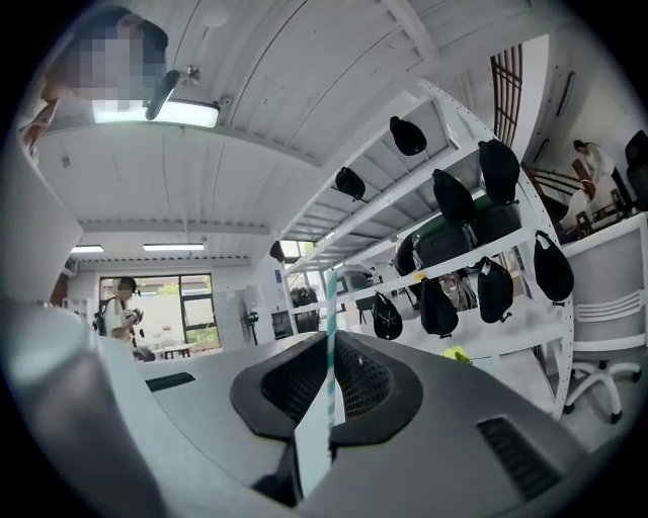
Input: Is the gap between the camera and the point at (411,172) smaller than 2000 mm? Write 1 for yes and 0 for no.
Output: 1
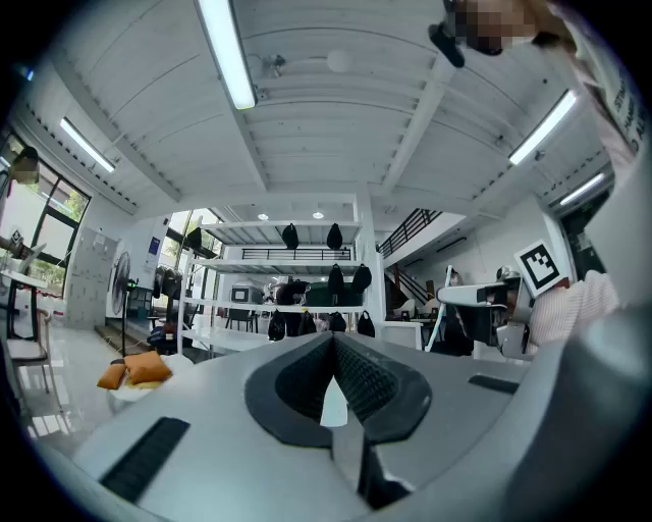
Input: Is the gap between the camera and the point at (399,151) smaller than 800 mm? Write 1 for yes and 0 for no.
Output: 0
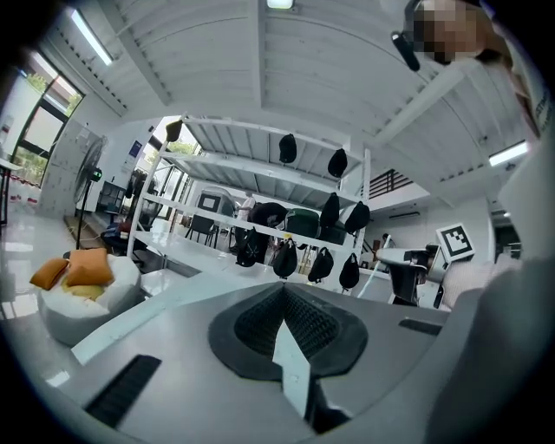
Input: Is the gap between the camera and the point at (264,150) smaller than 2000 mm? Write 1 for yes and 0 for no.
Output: 1
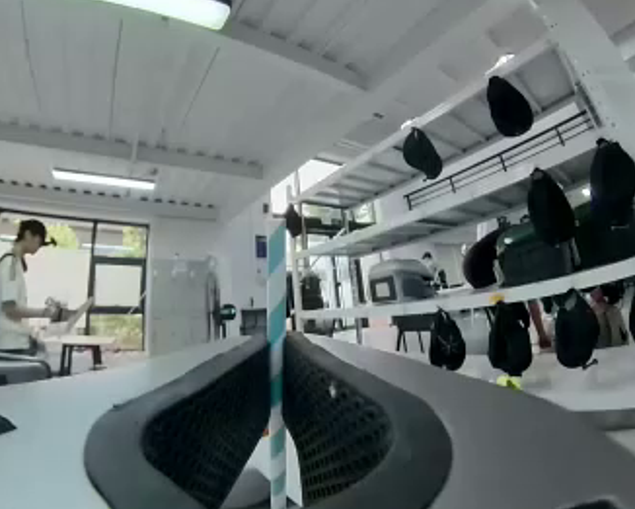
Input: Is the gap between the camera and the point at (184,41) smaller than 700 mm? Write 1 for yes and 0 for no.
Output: 0
